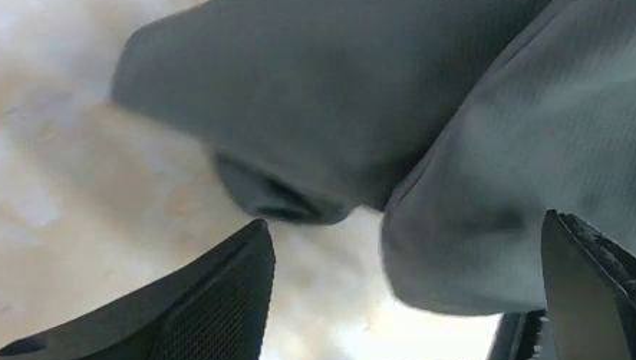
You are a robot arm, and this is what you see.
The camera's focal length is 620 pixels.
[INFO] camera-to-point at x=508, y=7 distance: 0.136 m
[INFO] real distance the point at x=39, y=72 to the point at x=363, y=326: 0.191 m
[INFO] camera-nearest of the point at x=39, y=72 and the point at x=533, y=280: the point at x=533, y=280
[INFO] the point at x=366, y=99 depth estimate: 0.164 m
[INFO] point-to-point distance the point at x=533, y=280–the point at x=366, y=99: 0.065 m
